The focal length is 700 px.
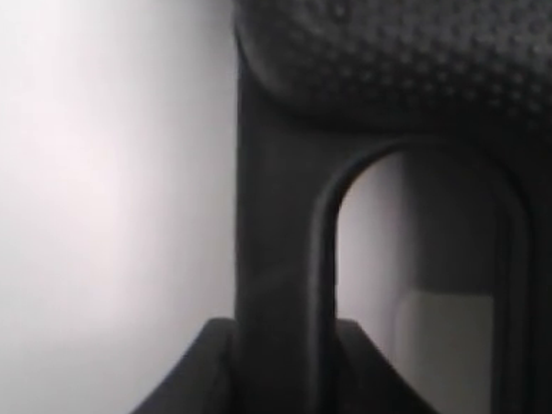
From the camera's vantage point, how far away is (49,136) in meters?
0.14

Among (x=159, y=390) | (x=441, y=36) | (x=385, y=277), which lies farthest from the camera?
(x=385, y=277)

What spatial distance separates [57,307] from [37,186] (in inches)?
0.93

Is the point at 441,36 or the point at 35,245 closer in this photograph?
the point at 441,36

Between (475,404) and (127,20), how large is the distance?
0.308 ft

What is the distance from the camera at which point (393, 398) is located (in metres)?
0.09

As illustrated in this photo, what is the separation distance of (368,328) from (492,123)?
66 millimetres

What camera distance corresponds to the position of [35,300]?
5.39 inches

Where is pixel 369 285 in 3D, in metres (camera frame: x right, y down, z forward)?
(0.017, 0.015, 0.131)

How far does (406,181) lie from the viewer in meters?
0.13

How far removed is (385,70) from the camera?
70mm

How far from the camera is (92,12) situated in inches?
5.25

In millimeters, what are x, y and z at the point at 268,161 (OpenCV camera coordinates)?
(-1, -6, 86)

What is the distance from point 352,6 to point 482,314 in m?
0.07

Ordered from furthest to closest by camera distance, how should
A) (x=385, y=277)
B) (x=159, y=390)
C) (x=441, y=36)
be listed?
(x=385, y=277) > (x=159, y=390) > (x=441, y=36)

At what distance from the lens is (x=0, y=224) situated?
13.7cm

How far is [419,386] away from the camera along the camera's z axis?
0.13 m

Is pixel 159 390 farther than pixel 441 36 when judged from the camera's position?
Yes

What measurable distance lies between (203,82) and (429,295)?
0.188 ft

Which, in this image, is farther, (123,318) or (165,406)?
(123,318)

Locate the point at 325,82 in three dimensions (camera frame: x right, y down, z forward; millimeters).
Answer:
(5, -13, 73)

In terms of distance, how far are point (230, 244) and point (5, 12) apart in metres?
0.06

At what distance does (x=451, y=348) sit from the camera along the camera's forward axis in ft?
0.41
